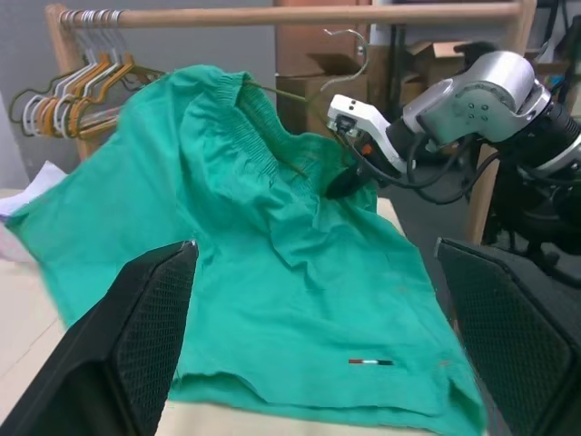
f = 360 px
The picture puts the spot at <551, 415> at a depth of 6.2 centimeters.
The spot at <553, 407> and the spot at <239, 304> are 29.9 centimeters apart.
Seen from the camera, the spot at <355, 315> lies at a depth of 33.3 centimeters.
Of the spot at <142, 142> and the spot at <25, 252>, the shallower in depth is the spot at <142, 142>.
